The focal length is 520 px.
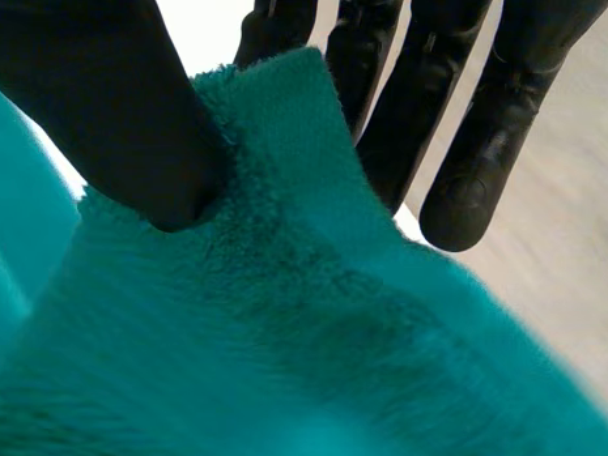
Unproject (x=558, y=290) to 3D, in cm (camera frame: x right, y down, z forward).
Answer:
(27.2, 6.7, 55.2)

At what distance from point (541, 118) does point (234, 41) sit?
0.351m

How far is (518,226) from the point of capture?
0.572 metres

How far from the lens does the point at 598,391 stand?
535mm

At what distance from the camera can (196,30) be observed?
0.541m

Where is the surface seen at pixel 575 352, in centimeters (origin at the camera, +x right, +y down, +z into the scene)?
(28.8, 13.2, 54.6)

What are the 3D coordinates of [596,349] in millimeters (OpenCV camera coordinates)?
(304, 126, 534)

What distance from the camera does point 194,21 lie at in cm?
55.0

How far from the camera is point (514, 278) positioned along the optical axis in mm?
577

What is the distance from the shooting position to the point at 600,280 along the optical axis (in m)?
0.529

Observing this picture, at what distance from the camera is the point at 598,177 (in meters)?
0.526

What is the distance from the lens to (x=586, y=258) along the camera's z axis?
53.6 centimetres

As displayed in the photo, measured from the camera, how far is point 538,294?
56.4 cm
